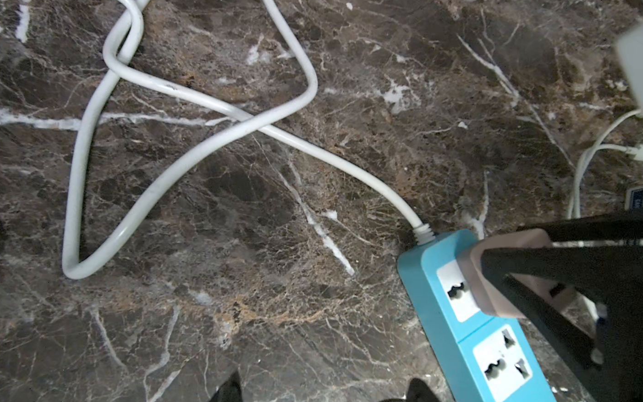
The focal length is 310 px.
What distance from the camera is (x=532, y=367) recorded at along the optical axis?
196mm

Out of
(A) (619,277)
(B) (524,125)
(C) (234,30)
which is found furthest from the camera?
(B) (524,125)

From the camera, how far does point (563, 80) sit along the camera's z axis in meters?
0.315

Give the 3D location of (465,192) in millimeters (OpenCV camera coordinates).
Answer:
(117, -6, 254)

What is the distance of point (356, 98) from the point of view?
0.252m

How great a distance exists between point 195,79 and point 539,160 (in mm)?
294

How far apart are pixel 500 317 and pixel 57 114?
0.307 meters

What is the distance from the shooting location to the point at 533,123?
0.291 meters

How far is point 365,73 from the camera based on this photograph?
0.852 feet

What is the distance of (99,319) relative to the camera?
171 mm

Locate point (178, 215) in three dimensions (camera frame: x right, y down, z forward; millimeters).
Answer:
(-92, 9, 196)

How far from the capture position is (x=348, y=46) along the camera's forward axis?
263mm

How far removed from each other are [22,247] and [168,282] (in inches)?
3.19

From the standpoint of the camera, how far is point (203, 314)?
0.185 meters

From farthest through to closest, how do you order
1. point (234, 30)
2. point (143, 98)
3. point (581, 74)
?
1. point (581, 74)
2. point (234, 30)
3. point (143, 98)

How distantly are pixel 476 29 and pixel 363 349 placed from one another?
0.291 meters

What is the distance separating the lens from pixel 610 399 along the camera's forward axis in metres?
0.113

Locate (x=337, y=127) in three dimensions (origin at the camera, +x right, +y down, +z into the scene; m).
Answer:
(0.011, -0.052, 0.240)

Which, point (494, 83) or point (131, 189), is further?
point (494, 83)

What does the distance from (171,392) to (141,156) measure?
13.7 centimetres

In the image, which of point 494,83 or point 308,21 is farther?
point 494,83

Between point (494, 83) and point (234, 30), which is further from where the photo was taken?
point (494, 83)

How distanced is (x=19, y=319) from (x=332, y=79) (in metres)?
0.246
